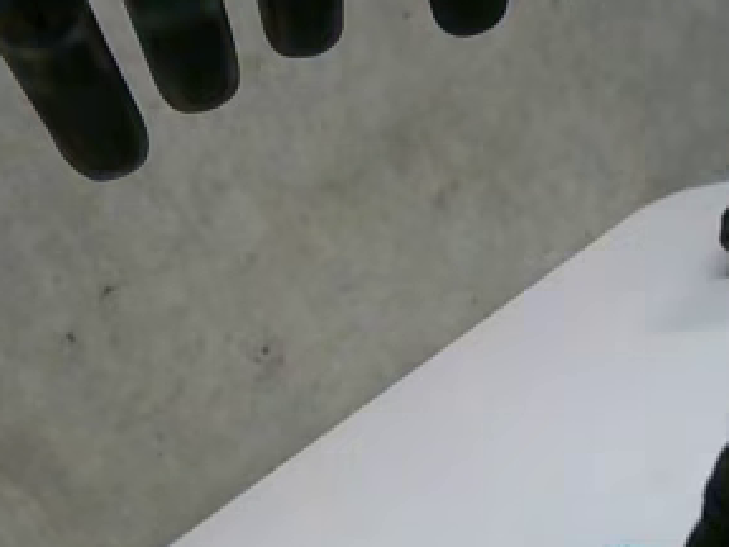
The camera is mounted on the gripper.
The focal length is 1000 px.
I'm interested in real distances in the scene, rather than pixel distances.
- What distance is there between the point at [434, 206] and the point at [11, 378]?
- About 35.1cm.
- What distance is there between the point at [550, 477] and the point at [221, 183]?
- About 34.6cm.
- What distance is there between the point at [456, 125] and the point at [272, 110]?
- About 16.9cm.
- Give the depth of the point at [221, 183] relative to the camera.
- About 72.6cm.
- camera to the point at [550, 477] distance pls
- About 49.1cm.
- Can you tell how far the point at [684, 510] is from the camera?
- About 39.9cm.
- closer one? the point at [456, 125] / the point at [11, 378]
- The point at [11, 378].
